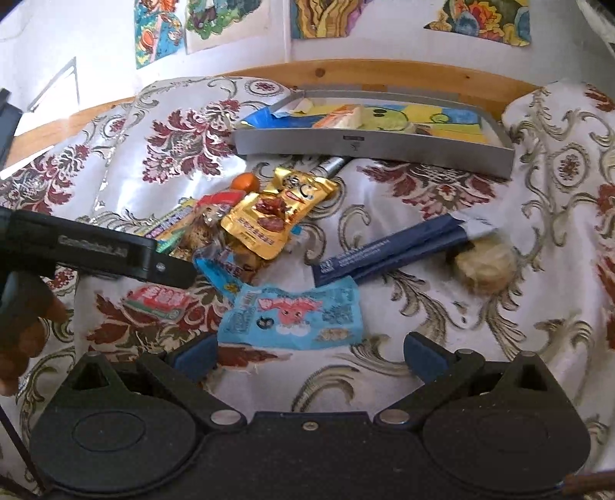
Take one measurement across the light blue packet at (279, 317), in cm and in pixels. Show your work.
Physical span ≈ 8.9 cm
Edge pixels: (221, 322), (360, 311)
Span in the image = √((360 - 221)² + (322 - 311)²) = 139 px
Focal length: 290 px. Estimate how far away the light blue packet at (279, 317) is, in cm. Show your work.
Depth = focal length × physical span / span in the image = 290 × 8.9 / 139 = 18.6 cm
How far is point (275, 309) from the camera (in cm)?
18.5
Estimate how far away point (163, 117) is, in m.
0.375
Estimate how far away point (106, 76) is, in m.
0.684
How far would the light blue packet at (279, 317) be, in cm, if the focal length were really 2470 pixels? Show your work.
Depth = focal length × physical span / span in the image = 2470 × 8.9 / 139 = 158.2 cm
